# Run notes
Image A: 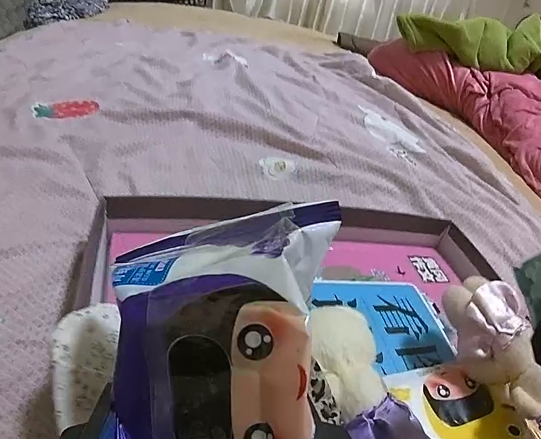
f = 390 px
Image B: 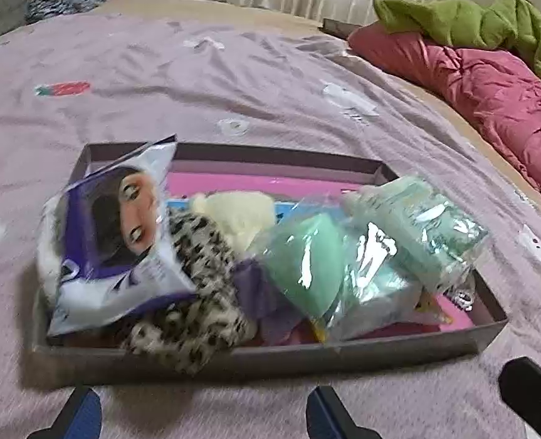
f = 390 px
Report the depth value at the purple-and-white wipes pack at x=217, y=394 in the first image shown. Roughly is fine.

The picture puts the purple-and-white wipes pack at x=217, y=394 in the first image shown at a depth of 83 millimetres.

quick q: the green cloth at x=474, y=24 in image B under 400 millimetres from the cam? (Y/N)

N

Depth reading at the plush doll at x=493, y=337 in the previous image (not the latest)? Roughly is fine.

Measured from the camera, the plush doll at x=493, y=337 in the previous image (not the latest) is 186 millimetres away.

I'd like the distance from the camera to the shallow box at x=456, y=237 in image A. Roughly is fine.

The shallow box at x=456, y=237 in image A has a depth from the camera of 330 millimetres.

